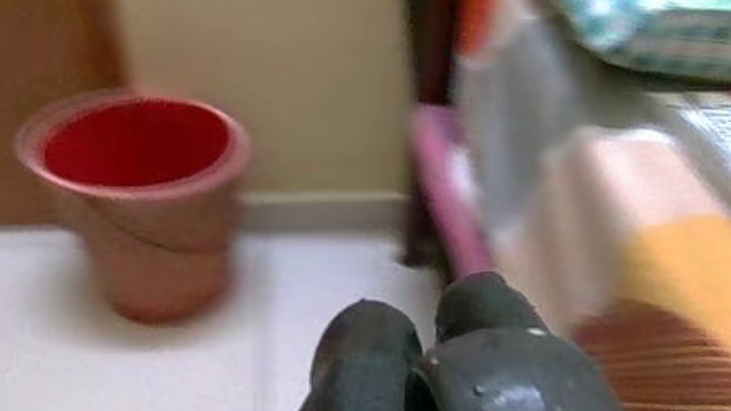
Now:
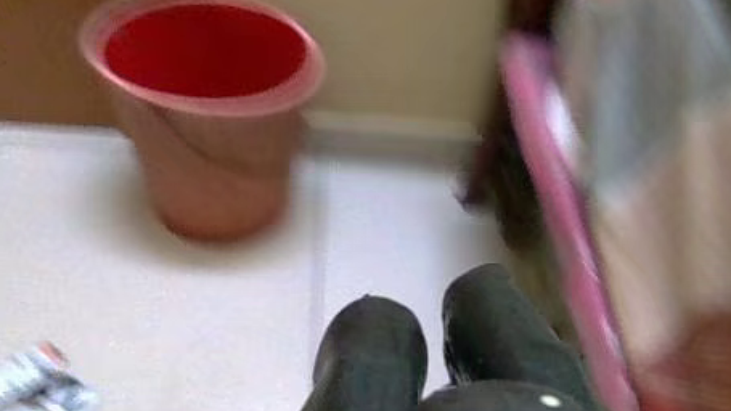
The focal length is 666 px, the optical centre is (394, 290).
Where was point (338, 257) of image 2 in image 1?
[282, 324]
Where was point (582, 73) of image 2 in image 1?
[473, 131]
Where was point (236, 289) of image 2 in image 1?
[185, 364]
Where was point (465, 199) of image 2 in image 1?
[401, 258]
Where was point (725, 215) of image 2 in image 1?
[583, 235]
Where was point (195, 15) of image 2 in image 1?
[126, 114]
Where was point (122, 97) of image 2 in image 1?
[63, 194]
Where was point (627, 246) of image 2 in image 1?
[517, 275]
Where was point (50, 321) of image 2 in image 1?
out of view
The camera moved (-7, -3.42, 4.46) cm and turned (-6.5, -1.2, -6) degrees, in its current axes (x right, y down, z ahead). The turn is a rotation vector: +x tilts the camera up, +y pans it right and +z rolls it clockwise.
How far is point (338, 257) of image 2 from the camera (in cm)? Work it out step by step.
Match in image 1: (282, 324)
Lens distortion: small
Without the rotation = (282, 324) rotated by (6.5, 1.2, 6) degrees = (297, 237)
Shift in x = 297 − 338 = -41 px
Pixels from centre = 297 − 394 = -97 px
Depth = (focal length × move right − pixels from centre × move ahead) / shift = (666 × (-7) − (-97) × 4.46) / (-41) = (-4662 − (-432.62)) / (-41) = -4229.38 / (-41) = 103.2 cm
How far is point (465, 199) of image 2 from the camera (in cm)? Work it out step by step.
Match in image 1: (401, 258)
Lens distortion: small
Without the rotation = (401, 258) rotated by (6.5, 1.2, 6) degrees = (422, 183)
Shift in x = 422 − 465 = -43 px
Pixels from centre = 422 − 394 = 28 px
Depth = (focal length × move right − pixels from centre × move ahead) / shift = (666 × (-7) − 28 × 4.46) / (-43) = (-4662 − 124.88) / (-43) = -4786.88 / (-43) = 111.3 cm
